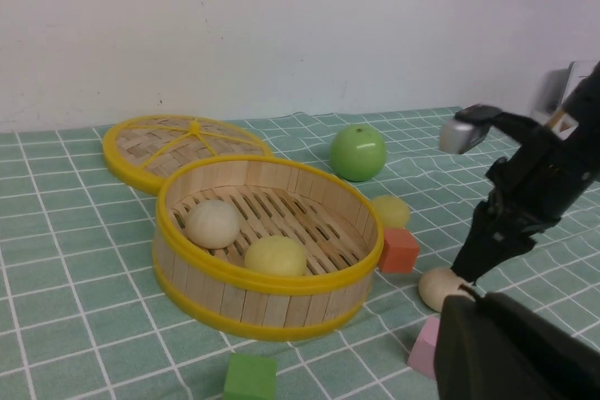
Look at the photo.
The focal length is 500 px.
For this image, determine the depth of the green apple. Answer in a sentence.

The depth of the green apple is 66.1 centimeters.

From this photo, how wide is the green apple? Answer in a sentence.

Measured across, the green apple comes to 7.5 centimeters.

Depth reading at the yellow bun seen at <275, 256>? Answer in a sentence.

The yellow bun seen at <275, 256> sits 42.1 centimeters from the camera.

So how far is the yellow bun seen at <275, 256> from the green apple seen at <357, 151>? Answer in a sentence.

The green apple seen at <357, 151> lies at a distance from the yellow bun seen at <275, 256> of about 28.6 centimeters.

